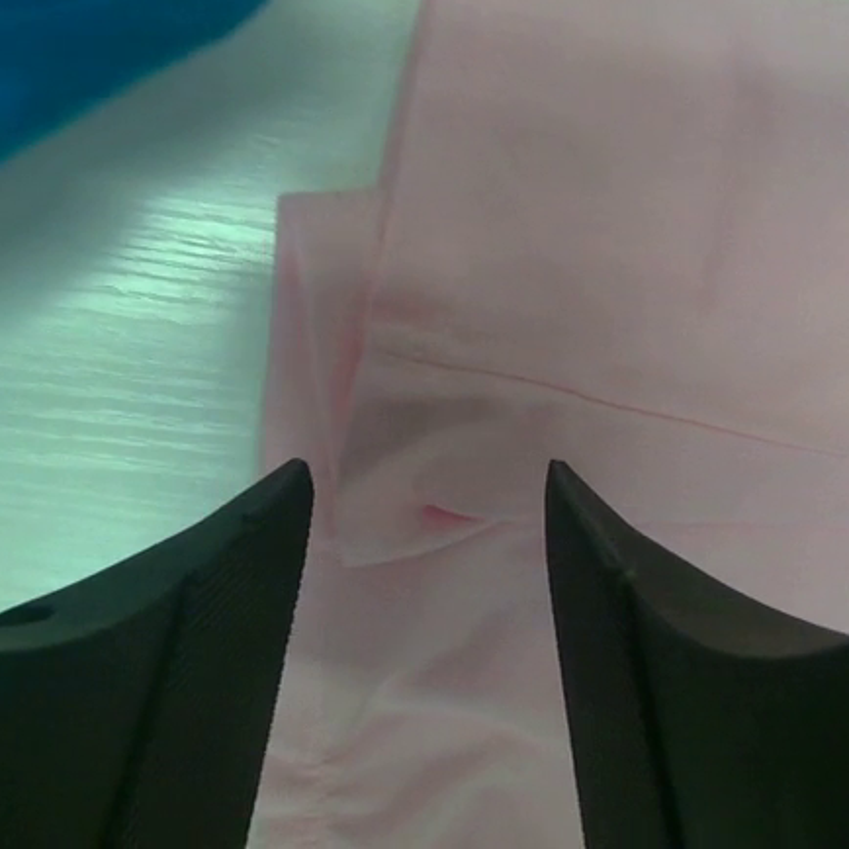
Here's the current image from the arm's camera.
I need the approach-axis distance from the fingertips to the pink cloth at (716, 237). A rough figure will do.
6 cm
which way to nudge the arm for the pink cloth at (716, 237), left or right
right
